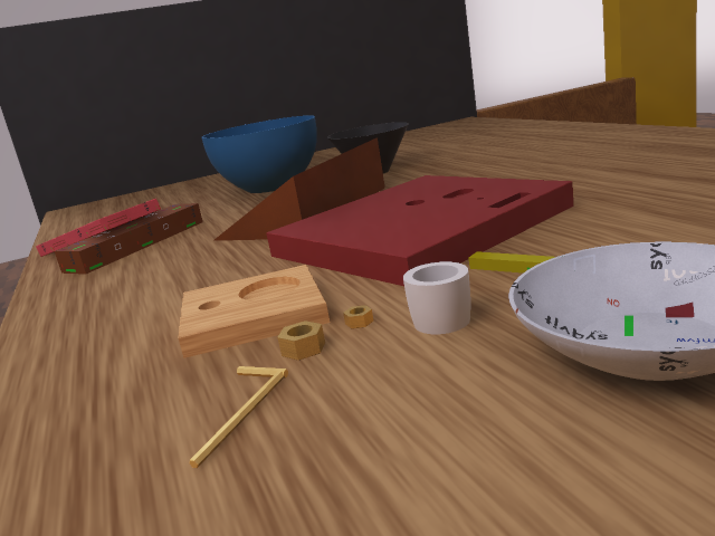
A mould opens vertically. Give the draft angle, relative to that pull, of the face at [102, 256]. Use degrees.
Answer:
About 0°.
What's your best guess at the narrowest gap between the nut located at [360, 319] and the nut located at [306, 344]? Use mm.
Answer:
About 17 millimeters.
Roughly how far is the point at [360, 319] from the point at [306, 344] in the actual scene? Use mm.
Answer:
About 35 millimeters.
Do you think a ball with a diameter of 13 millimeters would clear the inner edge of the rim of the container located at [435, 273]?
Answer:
Yes.
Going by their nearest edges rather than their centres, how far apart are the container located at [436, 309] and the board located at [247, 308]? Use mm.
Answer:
About 45 millimeters.
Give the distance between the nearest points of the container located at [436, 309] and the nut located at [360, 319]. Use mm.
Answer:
About 21 millimeters.
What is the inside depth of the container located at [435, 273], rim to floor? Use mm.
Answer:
About 23 millimeters.
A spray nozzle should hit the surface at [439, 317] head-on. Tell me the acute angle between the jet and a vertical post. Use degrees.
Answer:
About 84°.
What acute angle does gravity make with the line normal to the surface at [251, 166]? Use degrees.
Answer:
About 65°.
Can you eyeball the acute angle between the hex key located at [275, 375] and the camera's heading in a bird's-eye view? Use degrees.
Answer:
About 26°.
